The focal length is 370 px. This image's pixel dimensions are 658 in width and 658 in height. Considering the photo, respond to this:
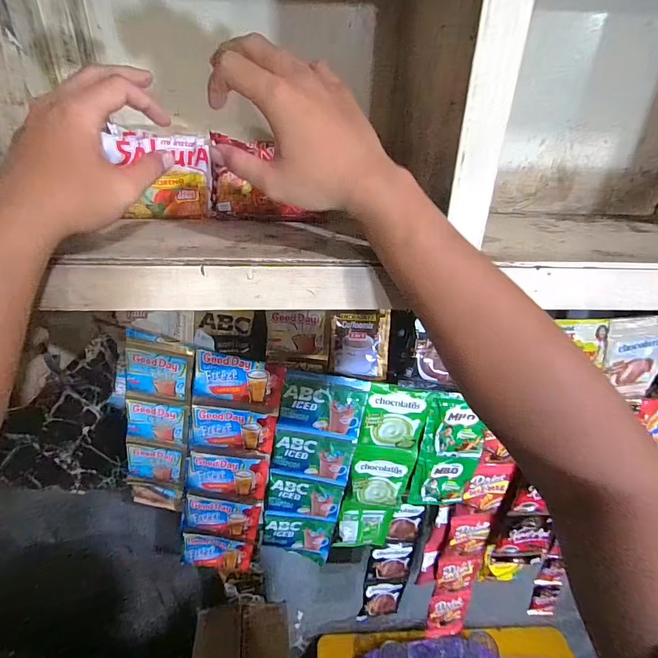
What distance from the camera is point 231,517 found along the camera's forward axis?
594 millimetres

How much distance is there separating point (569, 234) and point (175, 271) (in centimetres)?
41.1

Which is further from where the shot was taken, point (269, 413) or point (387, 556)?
point (387, 556)

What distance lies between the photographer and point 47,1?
380 mm

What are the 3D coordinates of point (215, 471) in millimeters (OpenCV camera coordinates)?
(-170, 214, 559)

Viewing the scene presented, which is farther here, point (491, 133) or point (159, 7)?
point (159, 7)

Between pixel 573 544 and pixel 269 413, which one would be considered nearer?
pixel 573 544

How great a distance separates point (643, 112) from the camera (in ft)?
1.589

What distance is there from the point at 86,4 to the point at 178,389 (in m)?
0.449

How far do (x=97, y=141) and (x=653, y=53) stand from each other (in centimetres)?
62.1

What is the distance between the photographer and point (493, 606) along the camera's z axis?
3.688 ft

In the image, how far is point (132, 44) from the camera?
16.59 inches

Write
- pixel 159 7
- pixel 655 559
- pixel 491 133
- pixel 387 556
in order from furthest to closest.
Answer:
1. pixel 387 556
2. pixel 159 7
3. pixel 491 133
4. pixel 655 559

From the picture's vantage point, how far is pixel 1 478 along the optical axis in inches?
29.19

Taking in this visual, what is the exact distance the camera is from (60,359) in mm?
391

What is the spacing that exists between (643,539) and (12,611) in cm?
115.1

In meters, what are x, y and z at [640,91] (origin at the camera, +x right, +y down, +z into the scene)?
(0.395, -0.301, 0.472)

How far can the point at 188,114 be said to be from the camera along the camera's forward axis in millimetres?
459

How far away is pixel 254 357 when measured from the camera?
19.98 inches

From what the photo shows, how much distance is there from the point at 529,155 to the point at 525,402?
0.414 m

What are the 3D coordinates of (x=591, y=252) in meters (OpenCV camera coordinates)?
(0.241, -0.071, 0.343)

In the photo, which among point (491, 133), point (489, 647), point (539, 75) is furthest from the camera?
point (489, 647)

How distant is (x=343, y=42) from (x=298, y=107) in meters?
0.267
